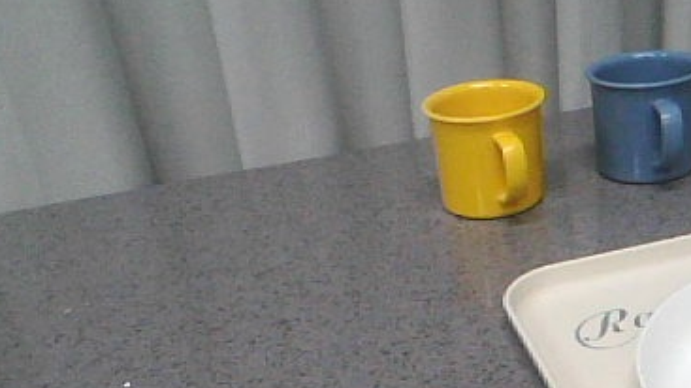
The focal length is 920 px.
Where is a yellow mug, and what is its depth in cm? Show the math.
Location: (486, 125)
Opposite edges: (435, 148), (543, 148)
Span in pixels = 543 - 435 = 108 px
Physical span ≈ 6.8 cm
Distance = focal length * physical span / span in pixels = 920 * 6.8 / 108 = 57.9 cm
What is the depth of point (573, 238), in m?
0.553
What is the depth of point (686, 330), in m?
0.430
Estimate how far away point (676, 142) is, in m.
0.586
